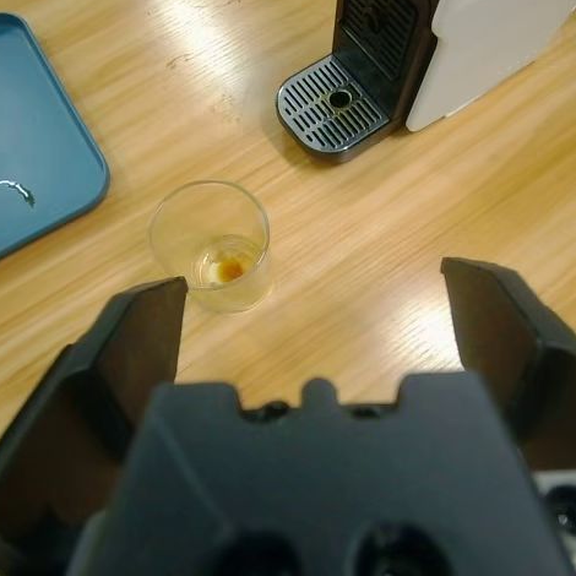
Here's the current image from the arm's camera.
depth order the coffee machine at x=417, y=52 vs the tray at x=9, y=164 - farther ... The tray.
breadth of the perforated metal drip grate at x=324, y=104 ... 8.1 centimeters.
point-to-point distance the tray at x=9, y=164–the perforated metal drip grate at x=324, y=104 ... 27.4 centimeters.
